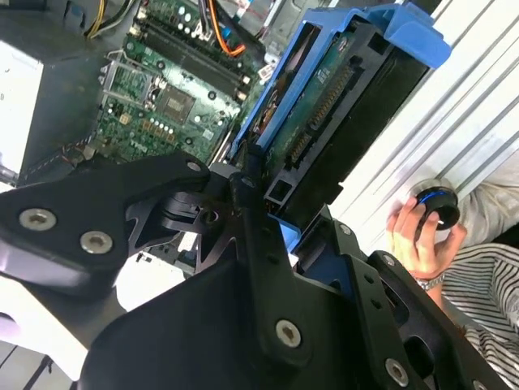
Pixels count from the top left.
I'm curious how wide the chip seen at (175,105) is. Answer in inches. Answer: roughly 1.7 in
